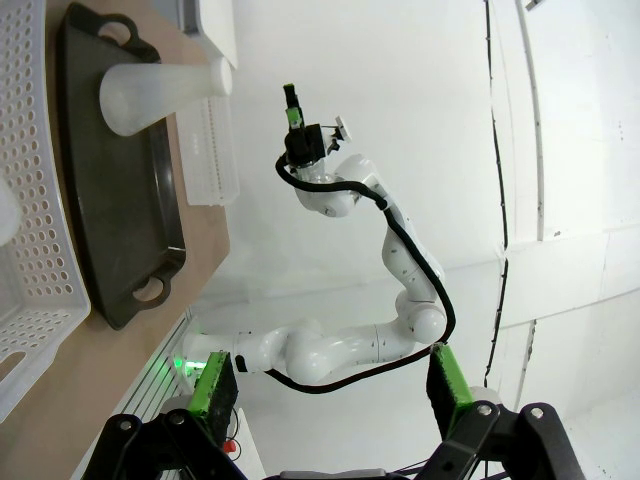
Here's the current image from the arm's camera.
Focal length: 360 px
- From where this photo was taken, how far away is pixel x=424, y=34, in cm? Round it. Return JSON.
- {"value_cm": 138}
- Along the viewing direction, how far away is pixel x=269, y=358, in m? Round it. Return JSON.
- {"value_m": 0.97}
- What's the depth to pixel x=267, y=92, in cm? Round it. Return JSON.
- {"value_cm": 147}
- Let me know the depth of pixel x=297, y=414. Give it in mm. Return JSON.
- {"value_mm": 1891}
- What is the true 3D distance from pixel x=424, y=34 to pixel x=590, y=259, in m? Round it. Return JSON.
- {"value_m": 1.51}
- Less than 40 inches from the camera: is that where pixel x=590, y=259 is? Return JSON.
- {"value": false}
